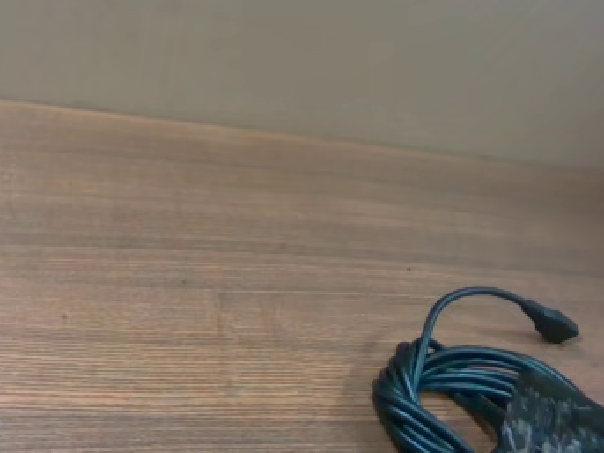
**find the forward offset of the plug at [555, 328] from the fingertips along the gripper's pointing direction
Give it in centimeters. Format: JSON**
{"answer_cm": 24.8}

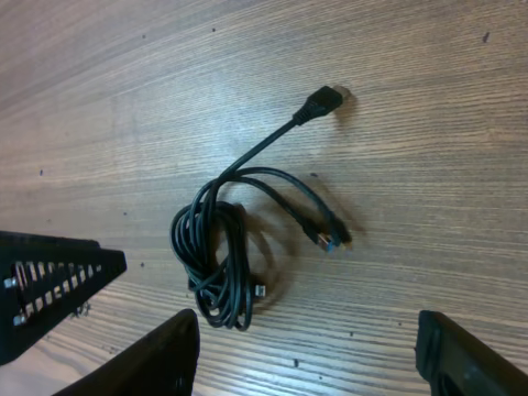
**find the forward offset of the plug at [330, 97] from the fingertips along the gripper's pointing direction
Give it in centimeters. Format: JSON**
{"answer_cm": 23.2}

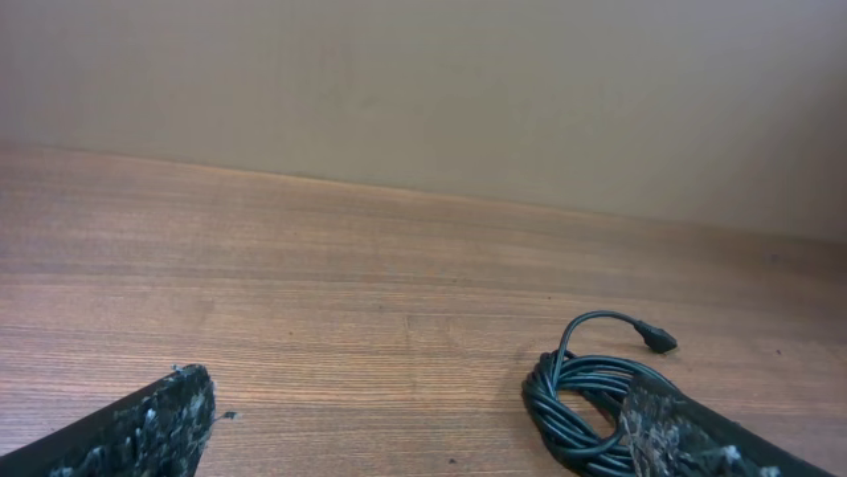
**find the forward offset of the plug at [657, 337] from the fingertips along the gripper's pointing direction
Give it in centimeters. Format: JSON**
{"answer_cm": 24.8}

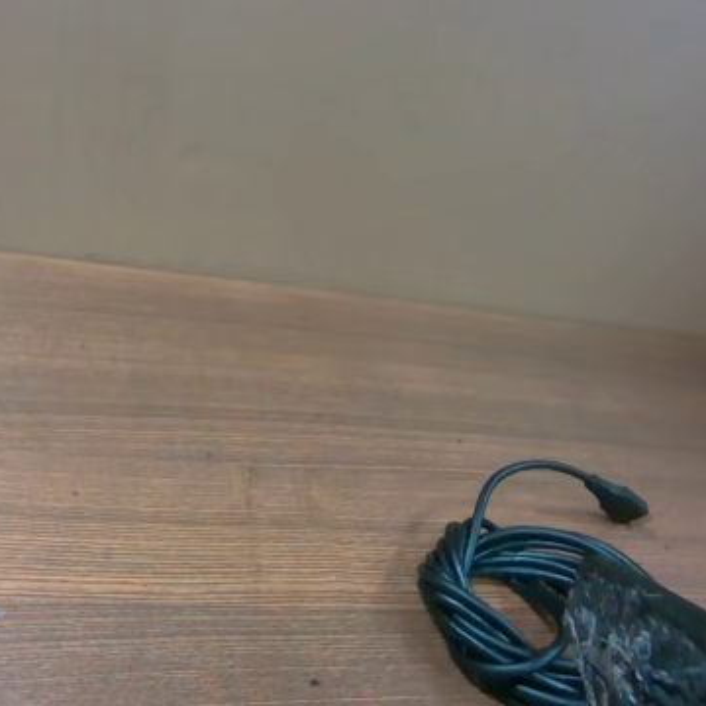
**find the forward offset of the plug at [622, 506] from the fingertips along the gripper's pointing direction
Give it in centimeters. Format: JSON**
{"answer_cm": 24.7}

